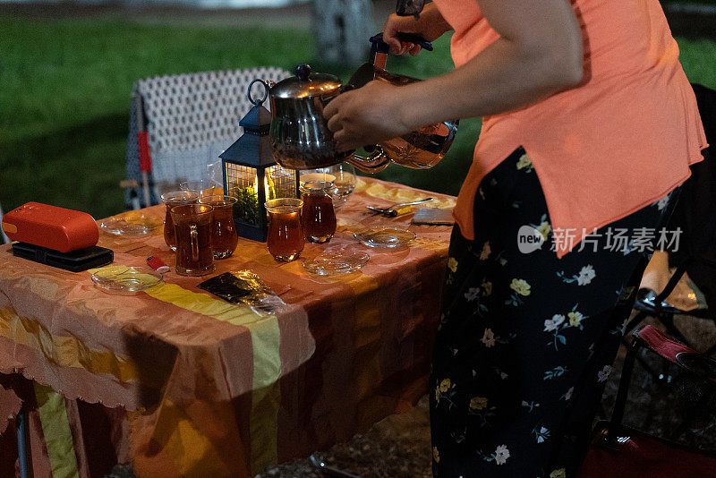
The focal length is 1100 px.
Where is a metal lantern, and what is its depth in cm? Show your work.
Location: (255, 171)
Opposite edges: (255, 80), (255, 239)
Size in pixels = 239 - 80 = 159 px
True size: about 24.8 cm
Distance = focal length * true size / size in pixels = 1100 * 24.8 / 159 = 171.6 cm
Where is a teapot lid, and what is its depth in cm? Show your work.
Location: (305, 84)
Opposite edges: (271, 89), (340, 81)
Size in pixels = sqrt((340 - 271)^2 + (89 - 81)^2) = 69 px
True size: about 9.1 cm
Distance = focal length * true size / size in pixels = 1100 * 9.1 / 69 = 145.1 cm
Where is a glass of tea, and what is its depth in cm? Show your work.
Location: (193, 239)
Opposite edges: (191, 204), (195, 275)
Size in pixels = sqrt((195 - 191)^2 + (275 - 204)^2) = 71 px
True size: about 10.1 cm
Distance = focal length * true size / size in pixels = 1100 * 10.1 / 71 = 156.5 cm
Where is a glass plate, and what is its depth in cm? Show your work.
Location: (125, 279)
Opposite edges: (92, 279), (161, 278)
Size in pixels = sqrt((161 - 92)^2 + (279 - 278)^2) = 69 px
True size: about 9.7 cm
Distance = focal length * true size / size in pixels = 1100 * 9.7 / 69 = 154.6 cm
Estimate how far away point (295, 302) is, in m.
1.50
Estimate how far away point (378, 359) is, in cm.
162.4
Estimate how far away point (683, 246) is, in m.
2.17
